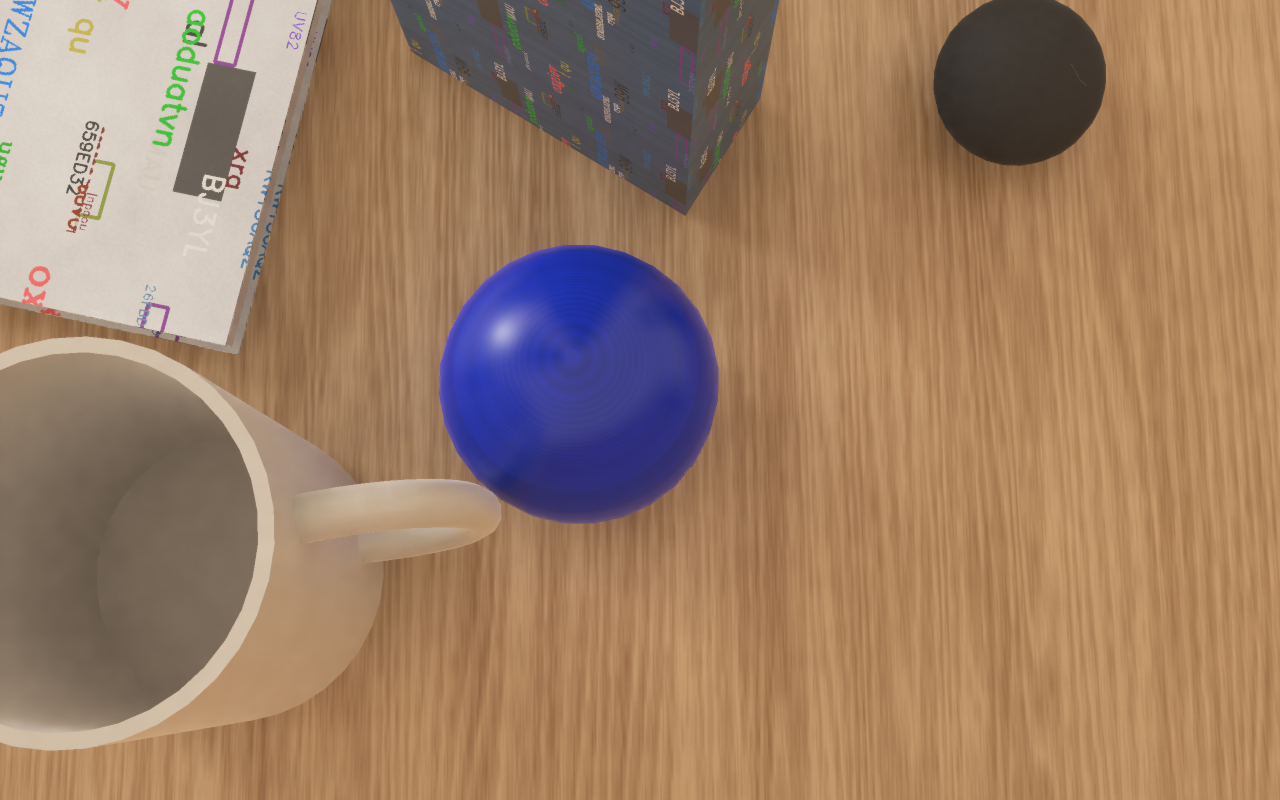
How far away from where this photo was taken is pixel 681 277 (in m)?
0.401

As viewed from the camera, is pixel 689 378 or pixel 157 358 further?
pixel 689 378

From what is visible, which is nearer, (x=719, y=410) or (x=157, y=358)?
(x=157, y=358)

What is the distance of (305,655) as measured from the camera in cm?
33.0

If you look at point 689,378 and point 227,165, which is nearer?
point 689,378

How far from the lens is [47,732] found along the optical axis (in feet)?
0.894

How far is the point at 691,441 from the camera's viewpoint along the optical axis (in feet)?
1.140

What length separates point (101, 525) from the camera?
0.384 m

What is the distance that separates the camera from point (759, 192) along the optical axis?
405mm

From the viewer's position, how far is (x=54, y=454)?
1.105 ft

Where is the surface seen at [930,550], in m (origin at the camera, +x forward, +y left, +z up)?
(0.389, -0.075, -0.039)

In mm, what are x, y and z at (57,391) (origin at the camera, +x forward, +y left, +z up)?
(307, 118, 2)

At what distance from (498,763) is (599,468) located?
0.092 meters

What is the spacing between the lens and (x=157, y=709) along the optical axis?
0.891 feet

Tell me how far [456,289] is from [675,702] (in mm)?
122

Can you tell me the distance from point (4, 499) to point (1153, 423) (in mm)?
279

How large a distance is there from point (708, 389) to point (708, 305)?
0.056 metres
